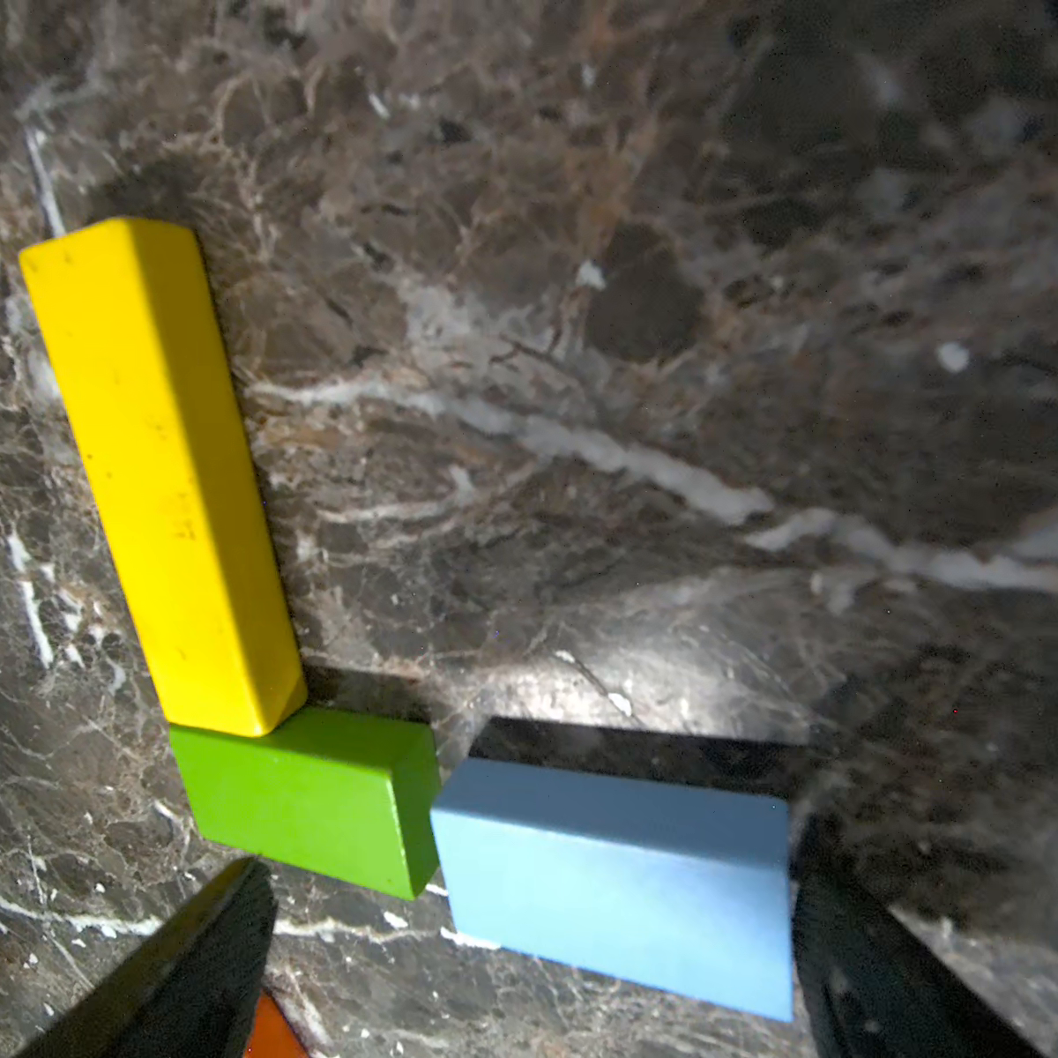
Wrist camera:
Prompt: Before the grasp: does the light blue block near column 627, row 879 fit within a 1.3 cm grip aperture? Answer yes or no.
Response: no

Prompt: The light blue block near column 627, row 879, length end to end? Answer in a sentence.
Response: The length of the light blue block near column 627, row 879 is about 5.8 cm.

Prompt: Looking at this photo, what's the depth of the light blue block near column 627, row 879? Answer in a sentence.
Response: From the viewpoint of this photo, the light blue block near column 627, row 879 is 9.3 cm away.

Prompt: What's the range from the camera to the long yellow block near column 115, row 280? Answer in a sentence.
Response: The long yellow block near column 115, row 280 lies at roughly 9.6 cm from the camera.

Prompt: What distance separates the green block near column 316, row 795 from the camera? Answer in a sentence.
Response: By my estimate, the green block near column 316, row 795 is 11.6 cm from the camera.

